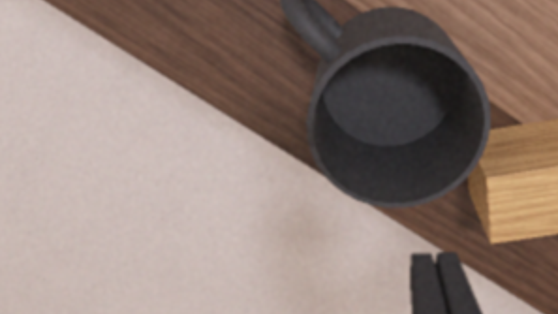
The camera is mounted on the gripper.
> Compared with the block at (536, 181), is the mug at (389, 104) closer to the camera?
No
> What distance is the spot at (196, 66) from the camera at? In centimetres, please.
31.1
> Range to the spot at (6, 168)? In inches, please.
53.2
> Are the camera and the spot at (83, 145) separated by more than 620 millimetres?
Yes
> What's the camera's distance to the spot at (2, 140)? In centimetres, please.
131.4
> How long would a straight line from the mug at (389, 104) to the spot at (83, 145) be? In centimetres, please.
112.5
